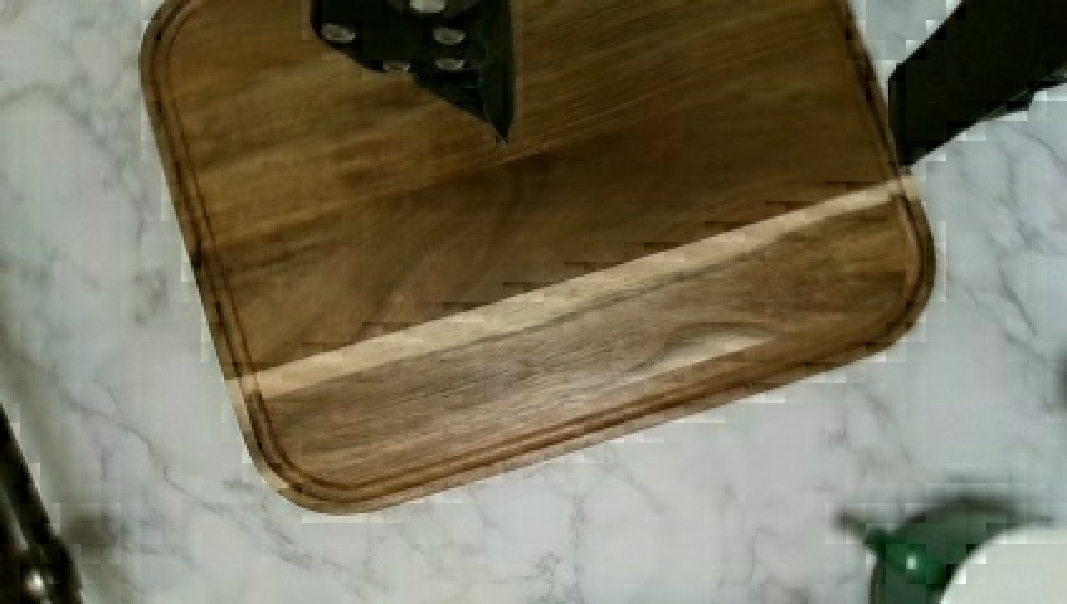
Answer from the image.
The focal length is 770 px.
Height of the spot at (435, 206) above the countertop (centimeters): 1.6
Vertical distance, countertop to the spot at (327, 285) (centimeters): 1.6
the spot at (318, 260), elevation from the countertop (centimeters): 1.6
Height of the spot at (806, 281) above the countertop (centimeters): 1.5
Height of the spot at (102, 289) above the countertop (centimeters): 0.0
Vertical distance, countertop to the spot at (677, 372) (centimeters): 1.6
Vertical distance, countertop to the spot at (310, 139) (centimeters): 1.5
